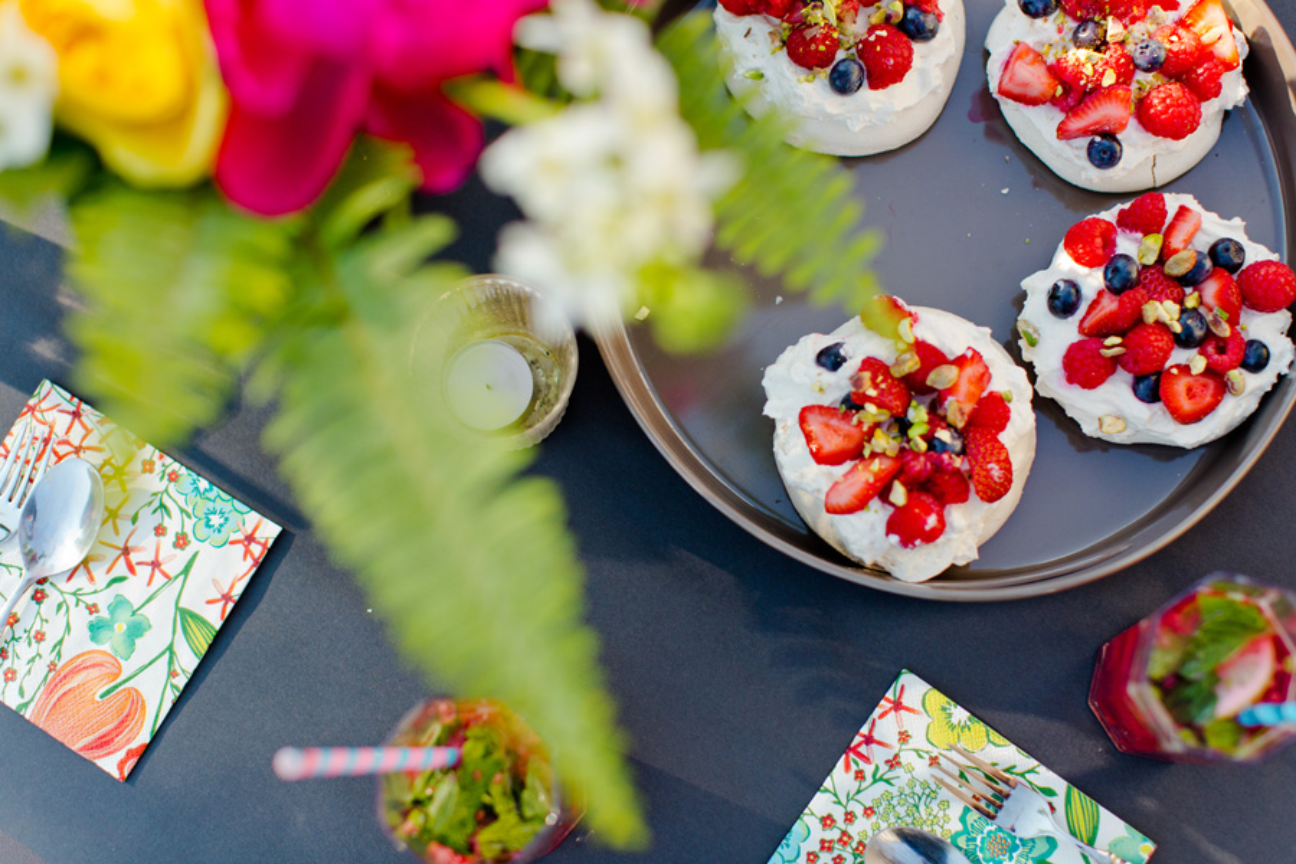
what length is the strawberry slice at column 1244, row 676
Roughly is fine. About 3 centimeters, I think.
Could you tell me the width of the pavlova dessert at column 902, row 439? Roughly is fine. 10 centimeters or so.
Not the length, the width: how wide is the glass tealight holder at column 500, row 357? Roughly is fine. Around 6 centimeters across.
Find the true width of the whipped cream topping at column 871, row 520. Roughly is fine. The whipped cream topping at column 871, row 520: about 10 centimeters.
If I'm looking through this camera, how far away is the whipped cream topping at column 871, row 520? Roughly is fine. I'd estimate 38 centimeters.
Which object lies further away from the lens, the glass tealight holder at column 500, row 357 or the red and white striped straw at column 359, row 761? It's the glass tealight holder.
